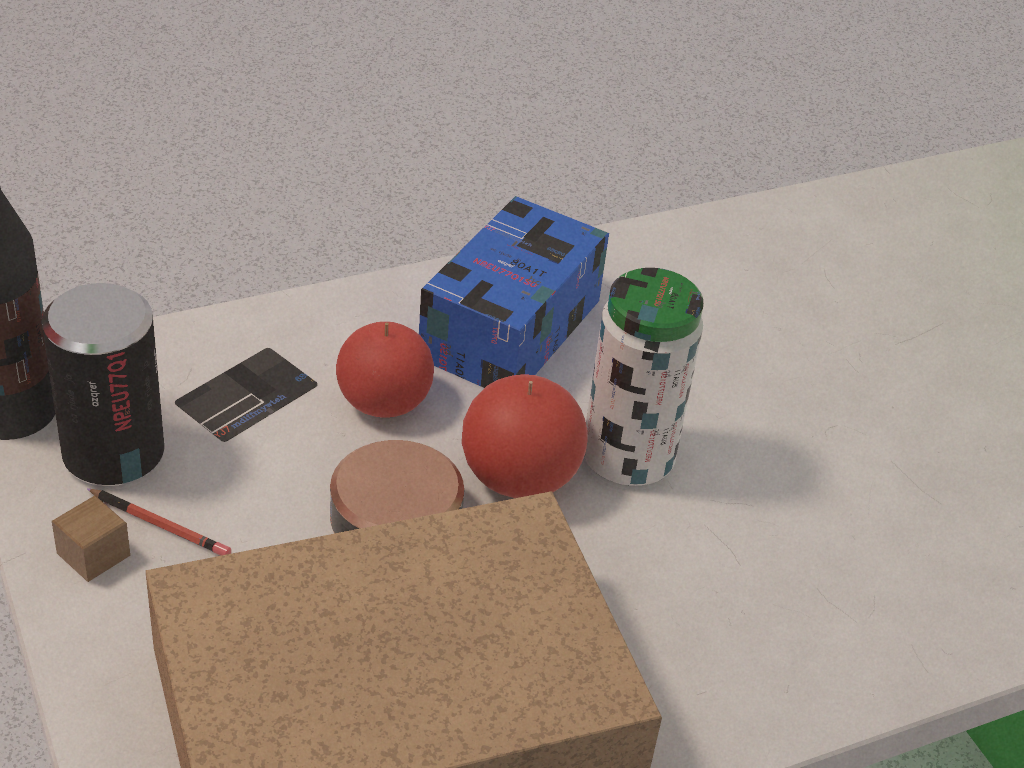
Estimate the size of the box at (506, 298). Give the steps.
Actual size ≈ 14.9 cm
Edge pixels: (445, 369), (575, 220)
Size in the image = √((575 − 445)² + (369 − 220)²) = 198 px
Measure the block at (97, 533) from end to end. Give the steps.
Actual size ≈ 4.5 cm
Edge pixels: (61, 556), (121, 518)
Size in the image = √((121 − 61)² + (556 − 518)²) = 71 px
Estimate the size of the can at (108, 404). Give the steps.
Actual size ≈ 13.2 cm
Edge pixels: (92, 284), (120, 484)
Size in the image = √((120 − 92)² + (484 − 284)²) = 202 px
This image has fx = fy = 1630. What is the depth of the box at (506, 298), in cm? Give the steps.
Depth = focal length × actual size / size in the image = 1630 × 14.9 / 198 = 122.7 cm
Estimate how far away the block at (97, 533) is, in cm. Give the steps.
Depth = focal length × actual size / size in the image = 1630 × 4.5 / 71 = 103.3 cm
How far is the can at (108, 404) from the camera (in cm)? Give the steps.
Depth = focal length × actual size / size in the image = 1630 × 13.2 / 202 = 106.5 cm
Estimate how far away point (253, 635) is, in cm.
88.7
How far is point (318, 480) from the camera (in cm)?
107.6
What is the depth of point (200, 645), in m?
0.88
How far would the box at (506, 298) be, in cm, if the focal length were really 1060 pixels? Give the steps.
Depth = focal length × actual size / size in the image = 1060 × 14.9 / 198 = 79.8 cm
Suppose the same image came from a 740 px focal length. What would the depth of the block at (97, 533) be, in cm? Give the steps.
Depth = focal length × actual size / size in the image = 740 × 4.5 / 71 = 46.9 cm
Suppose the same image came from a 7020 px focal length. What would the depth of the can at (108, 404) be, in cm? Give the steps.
Depth = focal length × actual size / size in the image = 7020 × 13.2 / 202 = 458.7 cm
